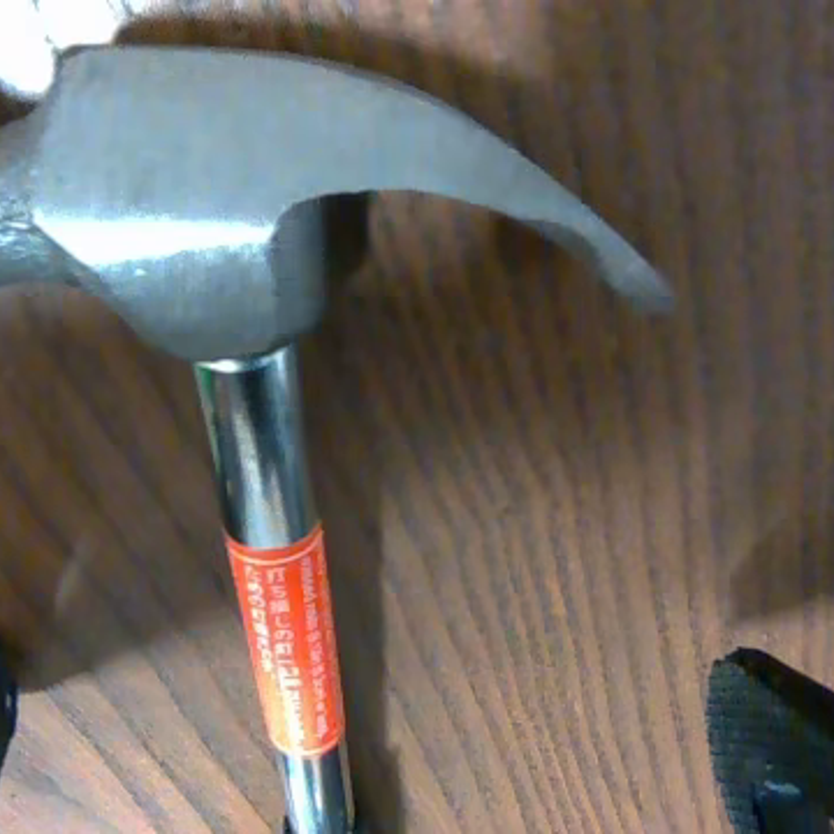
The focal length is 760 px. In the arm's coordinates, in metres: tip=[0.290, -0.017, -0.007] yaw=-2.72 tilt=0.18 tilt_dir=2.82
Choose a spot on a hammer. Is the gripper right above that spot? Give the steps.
Hammer: pixel (156, 195)
Spot straight below the gripper: (353, 652)
Gap right in the picture: about -0.015 m
Gap up in the picture: about 0.065 m
Picture right, in the arm's axes = (cos(yaw), sin(yaw)) = (cos(-2.72), sin(-2.72)) = (-0.912, -0.409)
Picture up, in the arm's axes = (-sin(yaw), cos(yaw)) = (0.409, -0.912)
Move = gap right * picture right + gap up * picture up = -0.015 * (-0.912, -0.409) + 0.065 * (0.409, -0.912) = (0.040, -0.053) m
Target = tip + move = (0.290, -0.017) + (0.040, -0.053) = (0.330, -0.070) m
Length of the move = sqrt(0.040^2 + (-0.053)^2) = 0.066 m
Lined up (within 0.02 m)? 0.066 >= 0.02, so no
